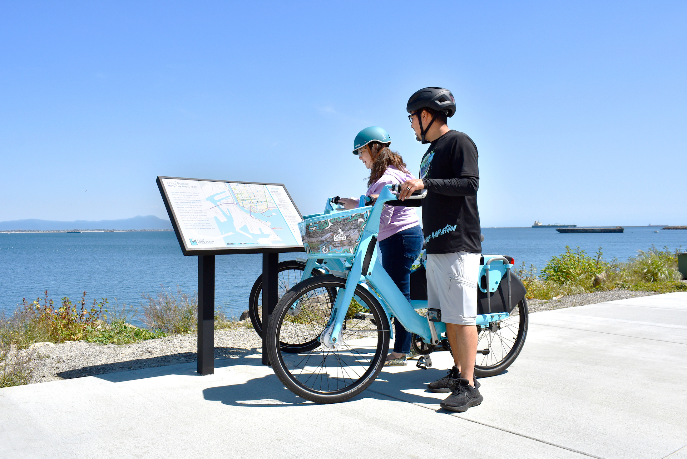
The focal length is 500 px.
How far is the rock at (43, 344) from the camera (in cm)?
541.0
